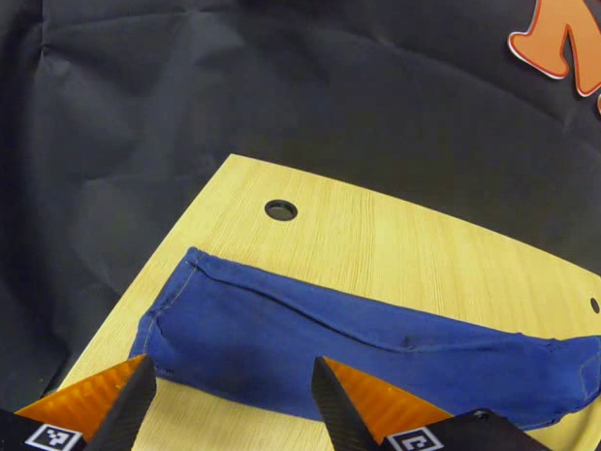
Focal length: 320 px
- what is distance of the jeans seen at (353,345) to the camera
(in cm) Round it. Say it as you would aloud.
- twenty-eight centimetres
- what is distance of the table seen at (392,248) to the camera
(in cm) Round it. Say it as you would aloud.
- forty-two centimetres
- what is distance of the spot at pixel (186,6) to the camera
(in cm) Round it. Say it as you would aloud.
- twenty-four centimetres
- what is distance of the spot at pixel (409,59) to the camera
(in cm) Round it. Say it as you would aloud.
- twenty-nine centimetres
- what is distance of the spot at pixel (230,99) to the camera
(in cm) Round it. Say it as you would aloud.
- thirty-five centimetres
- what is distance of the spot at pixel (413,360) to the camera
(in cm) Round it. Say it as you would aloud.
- twenty-eight centimetres
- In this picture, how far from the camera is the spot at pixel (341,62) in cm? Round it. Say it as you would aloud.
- thirty centimetres
